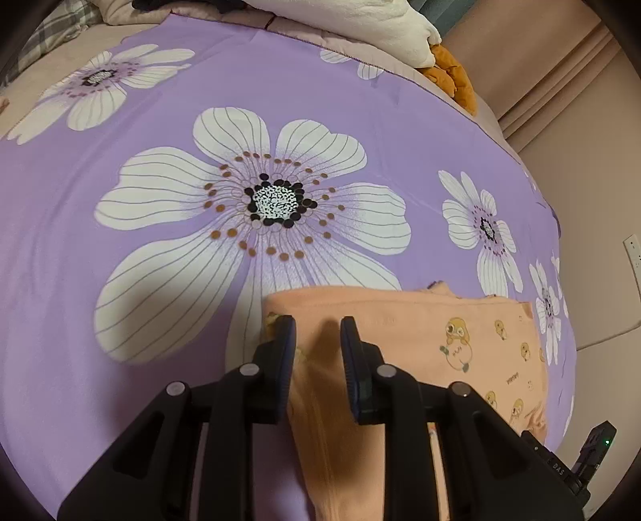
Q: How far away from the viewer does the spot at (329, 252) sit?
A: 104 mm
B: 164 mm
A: B
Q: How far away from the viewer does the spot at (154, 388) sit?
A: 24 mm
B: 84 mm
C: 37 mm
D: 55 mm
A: B
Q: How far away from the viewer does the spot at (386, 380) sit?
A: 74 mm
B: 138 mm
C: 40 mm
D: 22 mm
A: A
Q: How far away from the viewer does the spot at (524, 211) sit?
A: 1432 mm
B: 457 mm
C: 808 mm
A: B
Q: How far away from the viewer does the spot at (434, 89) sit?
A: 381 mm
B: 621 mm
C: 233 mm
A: A
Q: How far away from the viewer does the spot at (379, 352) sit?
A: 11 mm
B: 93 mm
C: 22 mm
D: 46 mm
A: B
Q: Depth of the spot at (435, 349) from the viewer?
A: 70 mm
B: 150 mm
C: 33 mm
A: B
